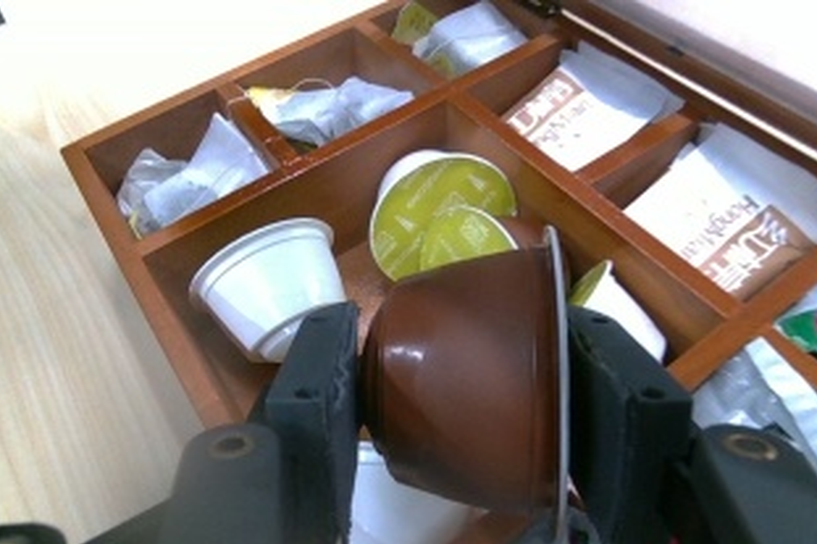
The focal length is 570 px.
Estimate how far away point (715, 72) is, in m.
0.186
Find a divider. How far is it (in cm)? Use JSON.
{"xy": [510, 137], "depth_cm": 19.3}
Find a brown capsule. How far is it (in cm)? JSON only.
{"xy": [466, 377], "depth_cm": 8.2}
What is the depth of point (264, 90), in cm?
22.4
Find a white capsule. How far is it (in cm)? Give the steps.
Position in the image: (271, 282)
Endpoints: (223, 328), (332, 229)
Apparent size = sqrt((332 - 223)**2 + (328 - 229)**2) = 147 px
Physical size ~ 4.9 cm
Distance = focal length * physical size / apparent size = 570 * 4.9 / 147 = 19.0 cm
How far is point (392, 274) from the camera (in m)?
0.208
